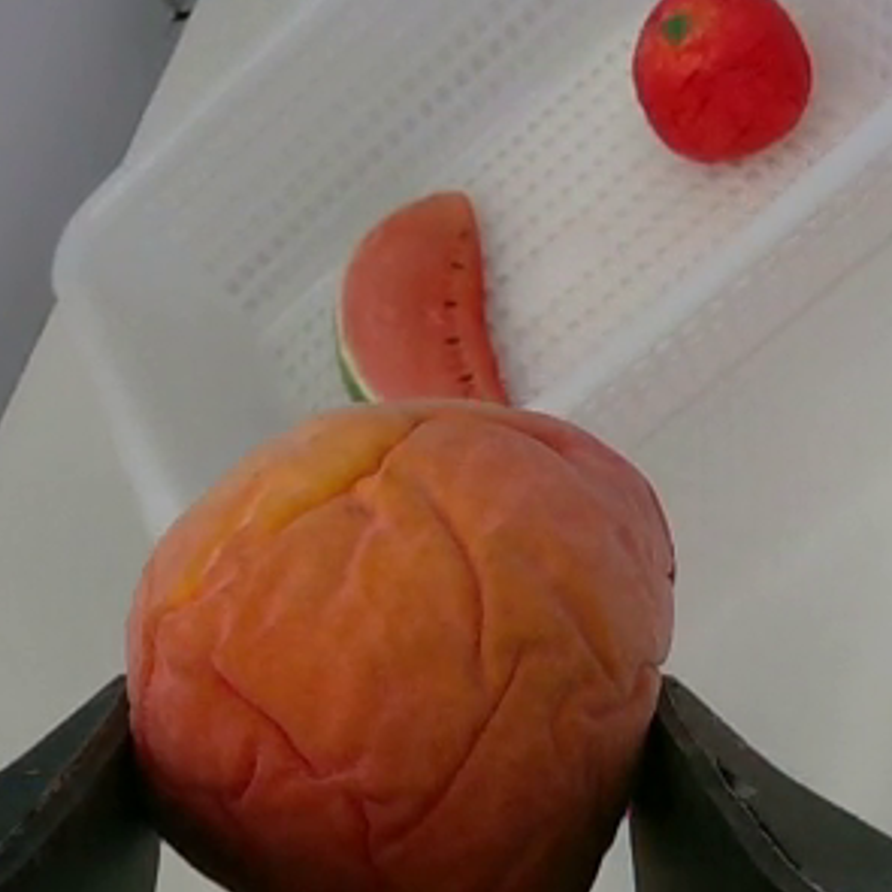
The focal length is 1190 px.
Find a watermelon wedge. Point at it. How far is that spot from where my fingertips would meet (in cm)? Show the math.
Where the fingertips would meet: at (402, 700), depth ≈ 14.9 cm
Watermelon wedge: at (415, 340), depth ≈ 49.7 cm
Forward = object depth - fingertip depth = 49.7 - 14.9 = 34.8 cm
Right of the fingertips ≈ -0.3 cm
Down from the fingertips ≈ -10.3 cm
Total distance = √(forward² + right² + down²) = √(34.8² + (-0.3)² + (-10.3)²) = 36.3 cm
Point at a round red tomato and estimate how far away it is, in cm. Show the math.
Position in the image: (724, 74)
Edge pixels: (642, 106), (796, 29)
Apparent size = √((796 - 642)² + (106 - 29)²) = 172 px
Physical size ≈ 6.2 cm
Distance = focal length × physical size / apparent size = 1190 × 6.2 / 172 = 42.9 cm
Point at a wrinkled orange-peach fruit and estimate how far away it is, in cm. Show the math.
Position in the image: (403, 633)
Edge pixels: (133, 603), (639, 748)
Apparent size = √((639 - 133)² + (748 - 603)²) = 526 px
Physical size ≈ 5.3 cm
Distance = focal length × physical size / apparent size = 1190 × 5.3 / 526 = 12.0 cm
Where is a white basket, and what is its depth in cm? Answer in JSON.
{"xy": [455, 58], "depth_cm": 54.2}
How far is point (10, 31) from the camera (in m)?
0.725
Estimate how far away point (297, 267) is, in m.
0.576
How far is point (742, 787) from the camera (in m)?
0.105
